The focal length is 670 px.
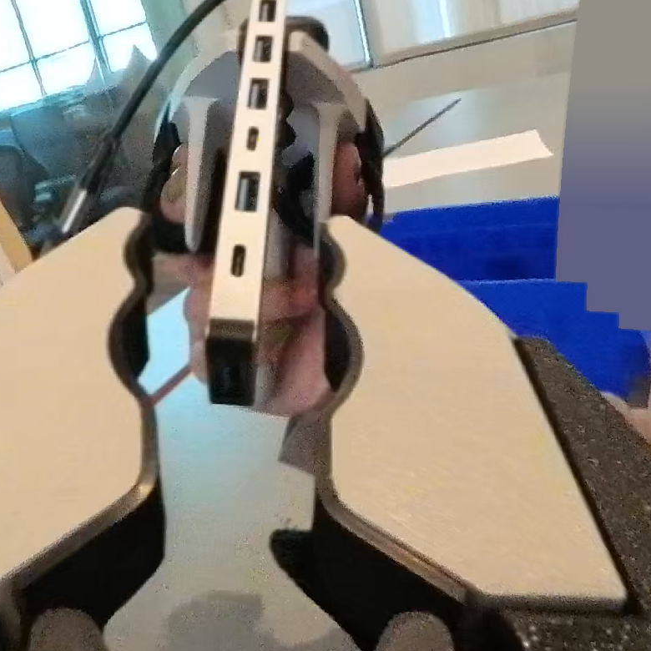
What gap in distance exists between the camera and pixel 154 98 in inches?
167.21

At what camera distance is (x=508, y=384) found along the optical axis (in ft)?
0.30

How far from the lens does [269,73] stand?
0.537ft

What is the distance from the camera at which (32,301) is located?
0.09 metres

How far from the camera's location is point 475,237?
2.371ft

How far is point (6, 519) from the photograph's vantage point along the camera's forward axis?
0.216 ft
